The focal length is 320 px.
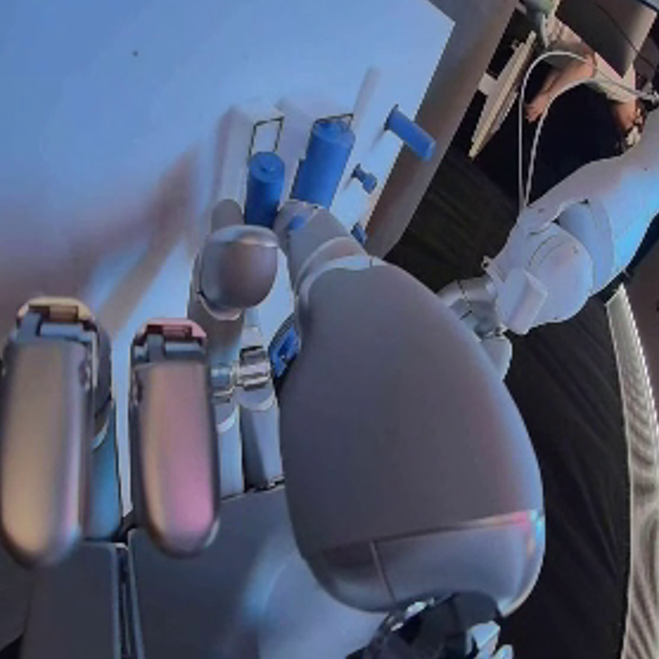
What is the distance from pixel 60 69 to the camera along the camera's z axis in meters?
0.05

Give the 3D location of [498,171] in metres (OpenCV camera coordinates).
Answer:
(1.376, -0.973, 2.237)

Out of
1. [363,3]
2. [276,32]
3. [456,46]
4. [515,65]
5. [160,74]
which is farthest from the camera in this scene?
[515,65]

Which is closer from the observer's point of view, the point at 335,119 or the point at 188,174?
the point at 188,174

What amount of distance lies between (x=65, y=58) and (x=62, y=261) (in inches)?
2.25

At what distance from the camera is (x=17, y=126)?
0.05 metres

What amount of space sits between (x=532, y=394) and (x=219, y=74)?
166.6 cm

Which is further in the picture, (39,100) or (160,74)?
(160,74)

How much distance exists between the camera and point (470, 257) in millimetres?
1620

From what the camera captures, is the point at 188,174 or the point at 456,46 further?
the point at 456,46

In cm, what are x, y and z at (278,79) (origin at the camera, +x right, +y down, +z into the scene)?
(-2.1, -9.1, 12.6)

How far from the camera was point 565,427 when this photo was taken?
1391 millimetres

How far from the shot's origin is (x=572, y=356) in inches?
67.13

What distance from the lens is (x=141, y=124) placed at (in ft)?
0.28

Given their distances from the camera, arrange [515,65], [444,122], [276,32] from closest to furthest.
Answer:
[276,32], [444,122], [515,65]

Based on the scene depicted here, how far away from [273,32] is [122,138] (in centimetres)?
7.1

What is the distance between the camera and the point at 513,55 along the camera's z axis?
1.20 metres

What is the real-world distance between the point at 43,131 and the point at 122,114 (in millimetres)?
26

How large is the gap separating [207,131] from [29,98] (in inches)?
2.76

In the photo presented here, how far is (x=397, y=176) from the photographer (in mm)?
425

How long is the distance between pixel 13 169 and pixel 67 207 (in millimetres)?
23

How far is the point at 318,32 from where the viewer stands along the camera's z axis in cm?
12.7

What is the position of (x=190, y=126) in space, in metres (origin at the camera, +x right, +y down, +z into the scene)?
(-0.052, -0.062, 0.103)
